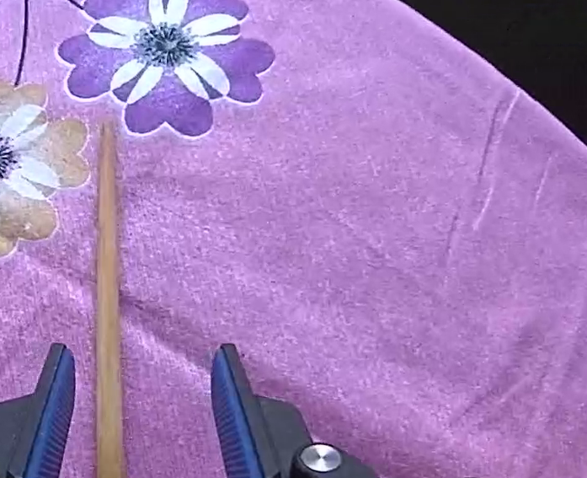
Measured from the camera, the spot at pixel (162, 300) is 5.8 in away.
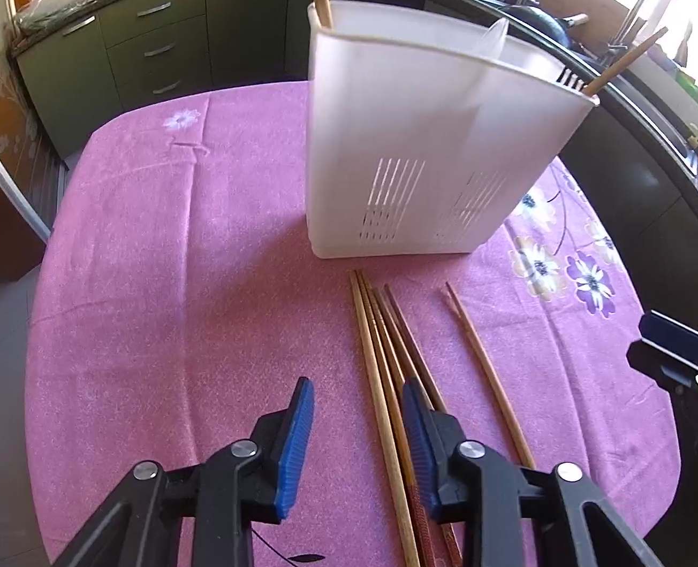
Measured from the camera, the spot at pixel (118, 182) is 9.7 in away.
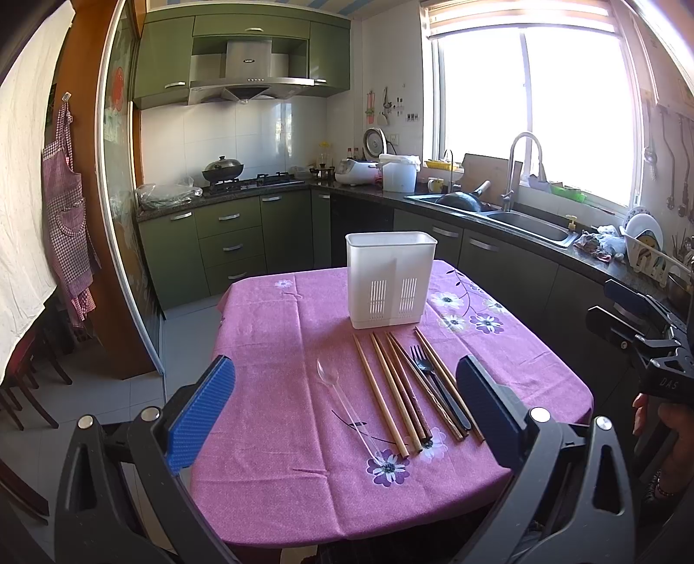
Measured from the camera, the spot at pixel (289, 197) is 72.4 in away.
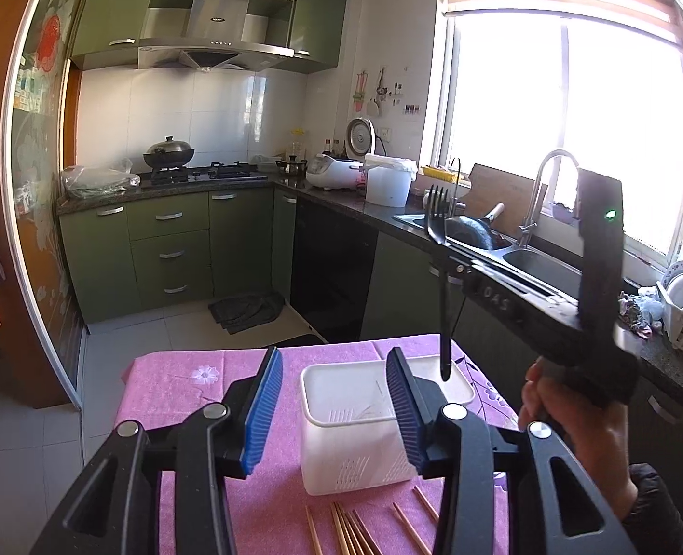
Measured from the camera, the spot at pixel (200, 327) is 62.6 in away.
